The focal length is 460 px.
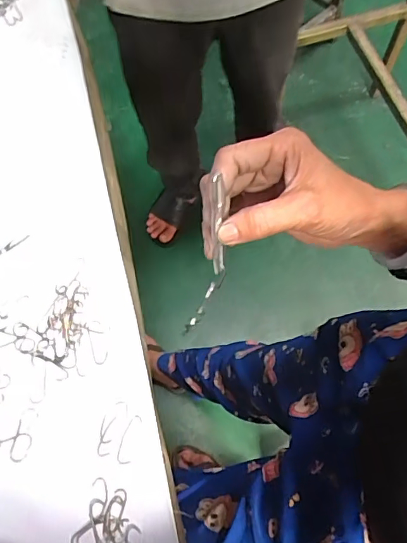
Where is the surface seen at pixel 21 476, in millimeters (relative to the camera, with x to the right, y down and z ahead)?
(-155, 176, 403)

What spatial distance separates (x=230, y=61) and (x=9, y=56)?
0.409 meters

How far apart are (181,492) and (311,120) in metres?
1.205

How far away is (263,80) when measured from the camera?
3.157 ft

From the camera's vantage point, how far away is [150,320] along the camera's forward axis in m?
1.244

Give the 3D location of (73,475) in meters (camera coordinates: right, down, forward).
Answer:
(-0.111, 0.175, 0.401)

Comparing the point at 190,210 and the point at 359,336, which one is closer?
the point at 359,336

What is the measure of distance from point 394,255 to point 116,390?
26.6cm

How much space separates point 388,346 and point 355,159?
104.9cm

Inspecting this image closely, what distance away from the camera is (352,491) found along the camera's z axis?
424 mm

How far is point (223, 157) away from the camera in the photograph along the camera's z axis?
27.0 cm

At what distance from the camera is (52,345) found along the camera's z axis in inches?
17.51

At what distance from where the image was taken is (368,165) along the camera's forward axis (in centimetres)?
141.9

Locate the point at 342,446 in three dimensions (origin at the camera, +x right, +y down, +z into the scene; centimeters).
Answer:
(14.4, 18.0, 47.2)

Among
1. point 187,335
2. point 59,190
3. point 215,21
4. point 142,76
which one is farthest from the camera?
point 187,335

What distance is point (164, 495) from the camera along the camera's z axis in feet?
1.298

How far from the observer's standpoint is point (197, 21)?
28.14 inches

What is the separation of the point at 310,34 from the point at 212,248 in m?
1.197

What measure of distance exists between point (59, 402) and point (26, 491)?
2.97 inches

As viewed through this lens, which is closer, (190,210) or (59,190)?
(59,190)

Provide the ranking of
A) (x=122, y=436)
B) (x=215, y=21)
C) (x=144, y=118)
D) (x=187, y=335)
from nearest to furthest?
1. (x=122, y=436)
2. (x=215, y=21)
3. (x=144, y=118)
4. (x=187, y=335)

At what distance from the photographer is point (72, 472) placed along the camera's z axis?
1.320 ft

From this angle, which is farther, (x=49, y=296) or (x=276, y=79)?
(x=276, y=79)
